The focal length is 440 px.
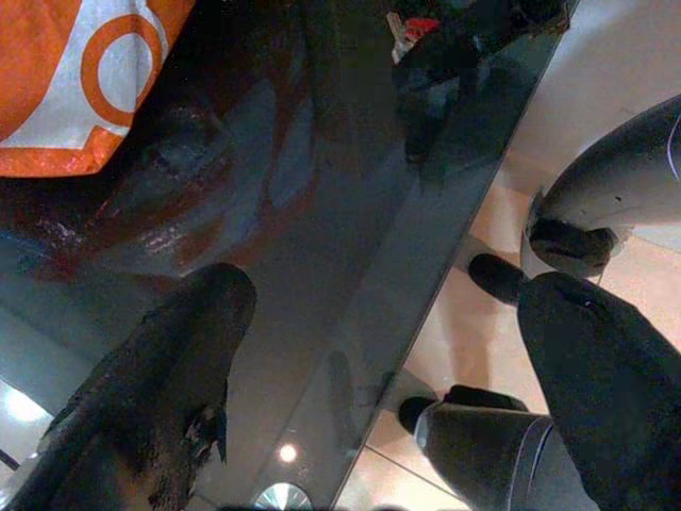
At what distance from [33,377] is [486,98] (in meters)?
0.310

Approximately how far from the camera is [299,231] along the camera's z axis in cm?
25.2

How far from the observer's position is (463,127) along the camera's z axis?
256mm

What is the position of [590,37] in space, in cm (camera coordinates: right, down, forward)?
(29.3, -25.8, 50.8)

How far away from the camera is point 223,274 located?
0.090m

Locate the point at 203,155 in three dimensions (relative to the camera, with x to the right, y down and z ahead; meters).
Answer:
(-0.087, -0.062, 0.268)

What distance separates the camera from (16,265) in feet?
0.862

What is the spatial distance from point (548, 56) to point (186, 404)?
0.925 ft

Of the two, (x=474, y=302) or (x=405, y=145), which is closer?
(x=405, y=145)

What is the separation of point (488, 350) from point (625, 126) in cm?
53.7

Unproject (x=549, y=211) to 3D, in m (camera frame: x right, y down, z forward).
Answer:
(0.225, -0.047, 0.469)

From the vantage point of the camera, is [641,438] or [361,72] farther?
[361,72]

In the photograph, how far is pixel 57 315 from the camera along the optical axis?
0.833ft

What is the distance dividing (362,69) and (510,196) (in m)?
0.673

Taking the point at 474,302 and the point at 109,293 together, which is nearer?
the point at 109,293

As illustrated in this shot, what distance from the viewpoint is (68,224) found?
26.6 cm

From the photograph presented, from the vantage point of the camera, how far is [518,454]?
255mm

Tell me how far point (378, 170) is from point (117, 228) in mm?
163

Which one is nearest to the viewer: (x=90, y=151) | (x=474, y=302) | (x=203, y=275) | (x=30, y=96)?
(x=203, y=275)

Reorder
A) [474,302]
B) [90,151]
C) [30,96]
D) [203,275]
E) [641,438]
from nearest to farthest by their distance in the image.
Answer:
1. [641,438]
2. [203,275]
3. [30,96]
4. [90,151]
5. [474,302]

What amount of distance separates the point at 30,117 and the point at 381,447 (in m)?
0.682

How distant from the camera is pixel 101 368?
0.065m

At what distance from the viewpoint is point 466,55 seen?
248 millimetres
